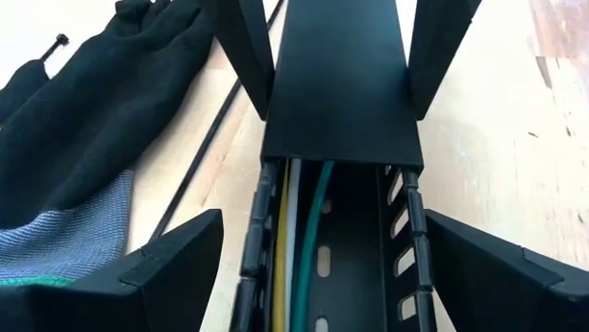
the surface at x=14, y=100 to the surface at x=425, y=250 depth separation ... 4 inches
